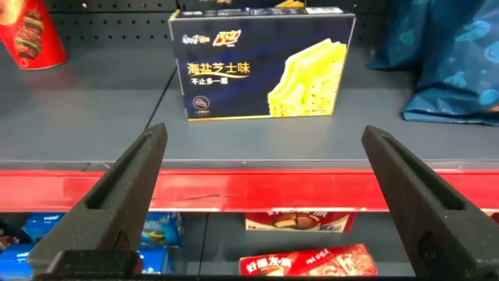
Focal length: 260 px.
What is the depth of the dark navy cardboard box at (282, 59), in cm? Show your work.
True size ≈ 15.8 cm
Endpoints: (176, 64), (346, 57)
Size in pixels = sqrt((346 - 176)^2 + (64 - 57)^2) = 170 px
Distance = focal length * true size / size in pixels = 260 * 15.8 / 170 = 24.2 cm
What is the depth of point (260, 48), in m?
0.23
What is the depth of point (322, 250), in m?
0.47
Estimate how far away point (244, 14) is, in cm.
21.9
